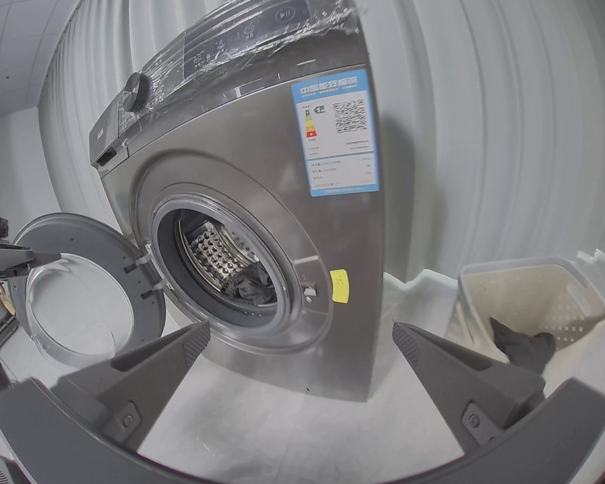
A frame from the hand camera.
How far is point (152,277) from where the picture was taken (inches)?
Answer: roughly 15.8 in
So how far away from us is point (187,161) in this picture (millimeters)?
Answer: roughly 230 mm
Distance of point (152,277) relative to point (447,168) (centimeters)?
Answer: roughly 100.4 cm
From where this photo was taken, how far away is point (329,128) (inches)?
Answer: roughly 6.3 in
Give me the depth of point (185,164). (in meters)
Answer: roughly 0.234 m
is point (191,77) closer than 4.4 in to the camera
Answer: nope
